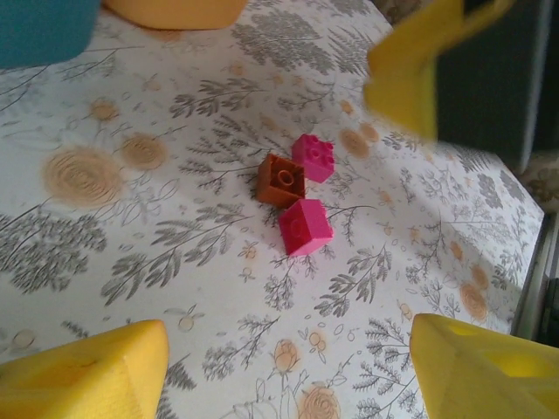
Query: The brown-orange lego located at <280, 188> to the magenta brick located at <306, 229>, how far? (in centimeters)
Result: 4.0 centimeters
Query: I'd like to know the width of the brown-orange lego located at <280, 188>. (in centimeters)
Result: 3.6 centimeters
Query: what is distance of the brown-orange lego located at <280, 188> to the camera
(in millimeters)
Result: 252 millimeters
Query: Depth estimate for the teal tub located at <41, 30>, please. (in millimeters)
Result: 188 millimeters
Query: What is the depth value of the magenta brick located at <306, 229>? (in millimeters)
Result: 232 millimeters
